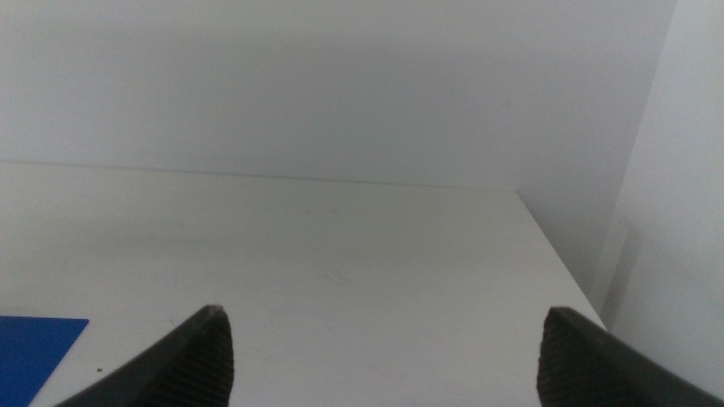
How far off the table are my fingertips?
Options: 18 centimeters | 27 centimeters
18 centimeters
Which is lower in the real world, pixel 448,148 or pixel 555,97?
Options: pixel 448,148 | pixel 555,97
pixel 448,148
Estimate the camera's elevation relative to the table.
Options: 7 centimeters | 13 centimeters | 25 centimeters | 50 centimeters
25 centimeters
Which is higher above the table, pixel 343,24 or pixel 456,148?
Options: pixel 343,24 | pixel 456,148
pixel 343,24
